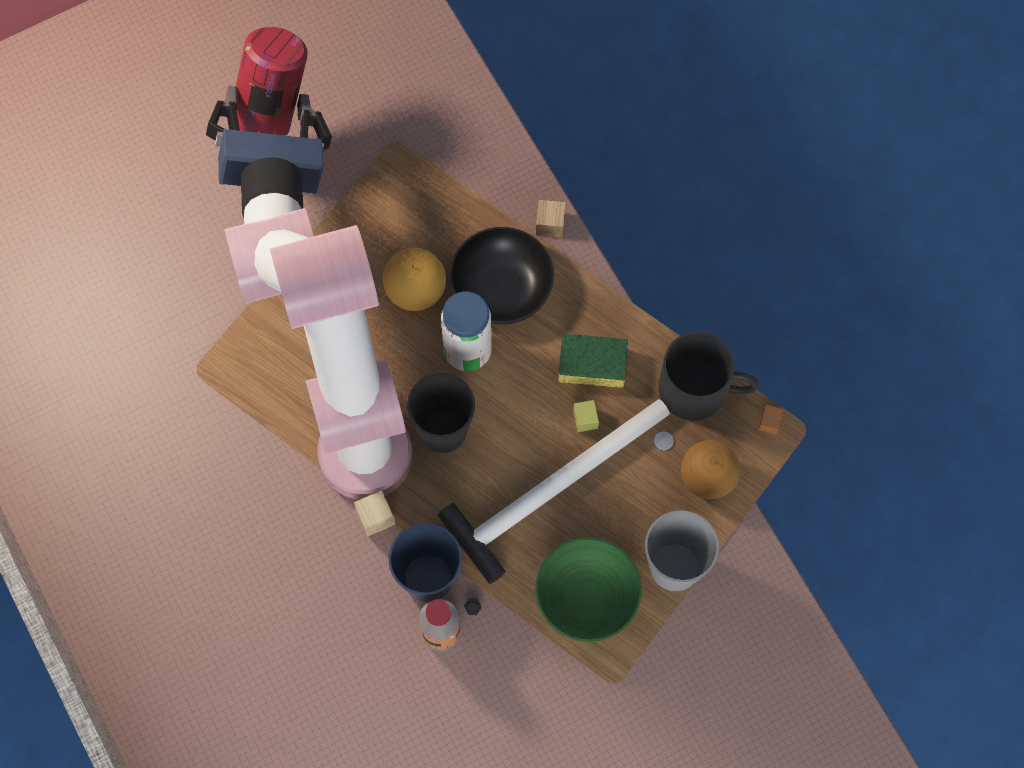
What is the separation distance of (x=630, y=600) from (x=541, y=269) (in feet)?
1.520

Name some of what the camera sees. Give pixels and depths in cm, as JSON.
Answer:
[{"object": "block", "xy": [771, 419], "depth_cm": 258.9}, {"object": "bowl", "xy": [504, 272], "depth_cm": 267.4}]

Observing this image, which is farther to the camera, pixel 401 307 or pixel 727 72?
pixel 727 72

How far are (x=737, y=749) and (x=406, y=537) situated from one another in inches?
19.06

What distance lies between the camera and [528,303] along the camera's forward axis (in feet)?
8.707

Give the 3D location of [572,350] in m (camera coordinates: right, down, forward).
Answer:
(0.079, -0.044, 2.605)

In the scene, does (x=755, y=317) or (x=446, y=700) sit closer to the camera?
(x=446, y=700)

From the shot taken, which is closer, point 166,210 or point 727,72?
point 166,210

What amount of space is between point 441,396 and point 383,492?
0.471 ft

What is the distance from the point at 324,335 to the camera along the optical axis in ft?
7.338

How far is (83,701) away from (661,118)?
1.742m

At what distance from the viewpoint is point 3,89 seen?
9.085 feet

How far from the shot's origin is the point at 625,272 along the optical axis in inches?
139.71

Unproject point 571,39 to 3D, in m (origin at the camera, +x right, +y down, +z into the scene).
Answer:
(0.110, -0.637, 3.705)

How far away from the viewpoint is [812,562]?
337.3 cm

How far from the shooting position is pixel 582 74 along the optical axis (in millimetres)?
3681

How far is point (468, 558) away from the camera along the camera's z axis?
8.354 feet

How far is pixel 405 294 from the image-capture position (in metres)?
2.599
